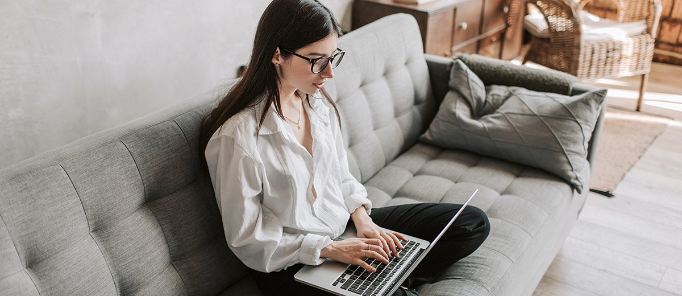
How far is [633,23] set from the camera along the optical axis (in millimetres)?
3490

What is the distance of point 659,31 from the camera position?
14.3ft

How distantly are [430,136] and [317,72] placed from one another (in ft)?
3.36

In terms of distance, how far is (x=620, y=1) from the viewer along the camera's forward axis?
12.0 feet

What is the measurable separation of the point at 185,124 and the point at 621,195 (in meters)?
2.07

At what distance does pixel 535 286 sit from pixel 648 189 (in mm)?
1125

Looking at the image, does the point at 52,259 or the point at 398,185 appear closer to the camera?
the point at 52,259

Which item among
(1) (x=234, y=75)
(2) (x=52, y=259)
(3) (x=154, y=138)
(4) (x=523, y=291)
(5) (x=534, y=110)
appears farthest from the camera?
(1) (x=234, y=75)

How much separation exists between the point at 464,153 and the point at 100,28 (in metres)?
1.36

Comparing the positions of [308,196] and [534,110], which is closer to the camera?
[308,196]

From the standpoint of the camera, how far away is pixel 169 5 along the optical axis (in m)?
2.30

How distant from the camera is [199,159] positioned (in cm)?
146

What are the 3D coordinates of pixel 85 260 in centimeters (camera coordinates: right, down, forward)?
(-51, 23, 123)

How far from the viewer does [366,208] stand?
169 cm

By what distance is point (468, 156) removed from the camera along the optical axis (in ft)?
7.50

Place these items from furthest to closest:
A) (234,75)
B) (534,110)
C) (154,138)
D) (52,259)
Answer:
1. (234,75)
2. (534,110)
3. (154,138)
4. (52,259)

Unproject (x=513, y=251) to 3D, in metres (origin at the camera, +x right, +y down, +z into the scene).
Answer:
(0.48, 0.29, 1.73)

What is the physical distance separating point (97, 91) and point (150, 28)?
1.03ft

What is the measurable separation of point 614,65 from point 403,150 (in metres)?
1.70

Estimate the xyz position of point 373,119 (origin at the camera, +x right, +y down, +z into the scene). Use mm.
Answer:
(114, -102, 2184)

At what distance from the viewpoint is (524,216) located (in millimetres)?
1892

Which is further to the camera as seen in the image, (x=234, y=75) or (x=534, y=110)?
(x=234, y=75)

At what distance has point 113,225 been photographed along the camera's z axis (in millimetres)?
1302
